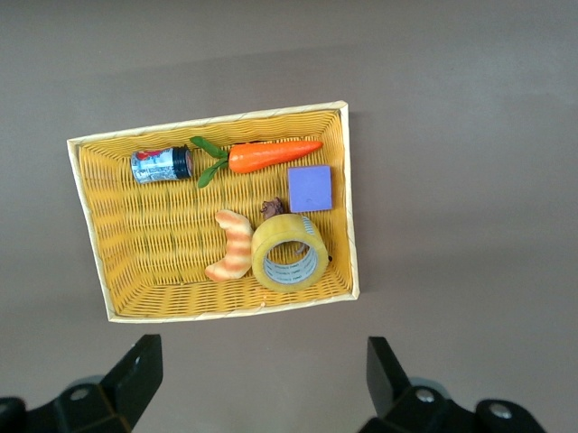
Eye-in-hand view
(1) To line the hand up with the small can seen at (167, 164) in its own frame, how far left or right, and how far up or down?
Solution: 16.3 cm left and 9.6 cm up
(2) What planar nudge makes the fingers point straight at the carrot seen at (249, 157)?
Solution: 4.7 cm left and 10.7 cm up
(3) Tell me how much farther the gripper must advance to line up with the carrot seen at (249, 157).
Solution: 36.6 cm
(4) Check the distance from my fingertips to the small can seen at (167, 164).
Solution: 39.9 cm
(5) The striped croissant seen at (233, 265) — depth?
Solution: 54.2 cm
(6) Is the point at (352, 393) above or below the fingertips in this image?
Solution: below
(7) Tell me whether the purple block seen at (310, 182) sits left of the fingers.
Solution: no
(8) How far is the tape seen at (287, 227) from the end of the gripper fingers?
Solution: 33.1 cm
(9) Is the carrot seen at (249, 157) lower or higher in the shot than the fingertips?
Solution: higher
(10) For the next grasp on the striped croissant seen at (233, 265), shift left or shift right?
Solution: left
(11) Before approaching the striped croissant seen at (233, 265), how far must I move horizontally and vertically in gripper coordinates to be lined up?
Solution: 7.5 cm left and 5.8 cm down
